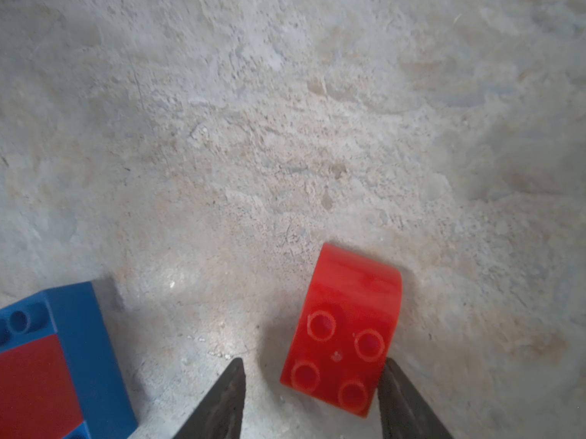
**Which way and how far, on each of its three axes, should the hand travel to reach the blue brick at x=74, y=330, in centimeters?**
9.4 left, 0.7 up, 1.0 forward

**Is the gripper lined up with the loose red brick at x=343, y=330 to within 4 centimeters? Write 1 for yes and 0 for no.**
1

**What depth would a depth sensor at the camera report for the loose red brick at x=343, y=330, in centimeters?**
8.7

